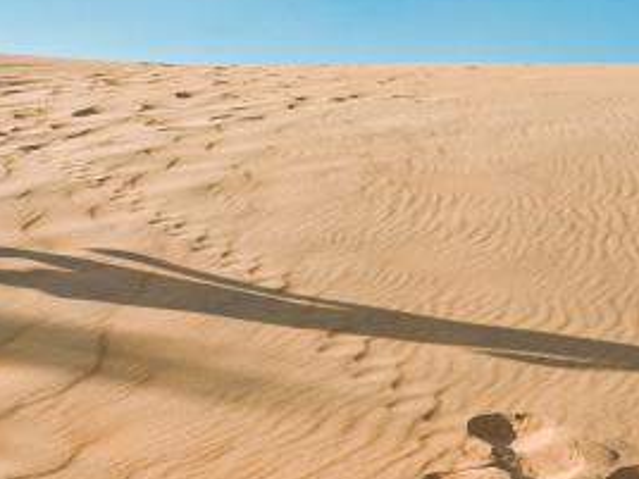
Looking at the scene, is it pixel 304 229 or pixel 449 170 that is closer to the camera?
pixel 304 229

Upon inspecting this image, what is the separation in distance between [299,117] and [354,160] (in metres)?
1.68

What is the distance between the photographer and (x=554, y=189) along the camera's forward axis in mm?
5811

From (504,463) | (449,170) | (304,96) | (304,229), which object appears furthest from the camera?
(304,96)

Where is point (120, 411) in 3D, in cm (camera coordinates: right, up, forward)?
(-62, -54, 303)

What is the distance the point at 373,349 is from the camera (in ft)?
11.7

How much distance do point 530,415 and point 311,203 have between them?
2.64 meters

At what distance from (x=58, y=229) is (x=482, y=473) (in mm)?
2962

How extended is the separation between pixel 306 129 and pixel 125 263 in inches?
128

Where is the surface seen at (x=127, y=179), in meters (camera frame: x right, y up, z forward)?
(-1.18, 0.37, 5.94)

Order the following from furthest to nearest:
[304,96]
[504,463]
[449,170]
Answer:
[304,96] > [449,170] > [504,463]

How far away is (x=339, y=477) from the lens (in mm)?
2660

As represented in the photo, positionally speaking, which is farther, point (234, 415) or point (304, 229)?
point (304, 229)

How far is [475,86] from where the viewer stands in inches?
412

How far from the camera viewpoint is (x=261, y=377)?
10.9ft

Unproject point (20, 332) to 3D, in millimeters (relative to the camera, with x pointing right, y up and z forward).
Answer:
(-1135, -354, 3651)

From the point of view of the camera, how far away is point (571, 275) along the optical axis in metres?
4.45

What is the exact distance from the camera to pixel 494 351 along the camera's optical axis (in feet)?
11.7

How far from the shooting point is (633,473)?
2.73 metres

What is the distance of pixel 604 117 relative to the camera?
8103 mm

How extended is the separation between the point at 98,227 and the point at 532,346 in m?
2.40

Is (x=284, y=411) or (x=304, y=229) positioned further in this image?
(x=304, y=229)

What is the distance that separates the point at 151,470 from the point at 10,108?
23.2 feet
